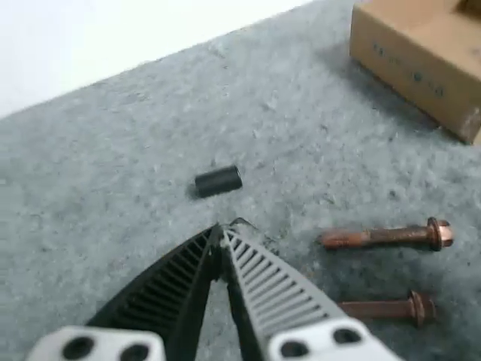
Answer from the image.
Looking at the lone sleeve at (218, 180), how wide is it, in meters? 0.018 m
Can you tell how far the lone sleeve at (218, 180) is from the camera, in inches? 10.0 in
